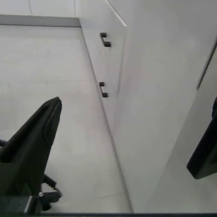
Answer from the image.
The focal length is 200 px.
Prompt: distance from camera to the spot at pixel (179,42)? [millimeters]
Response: about 262 mm

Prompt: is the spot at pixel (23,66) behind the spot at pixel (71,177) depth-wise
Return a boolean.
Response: true

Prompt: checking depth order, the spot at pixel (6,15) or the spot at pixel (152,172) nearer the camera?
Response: the spot at pixel (152,172)

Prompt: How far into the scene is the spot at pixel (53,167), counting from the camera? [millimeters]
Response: about 797 mm

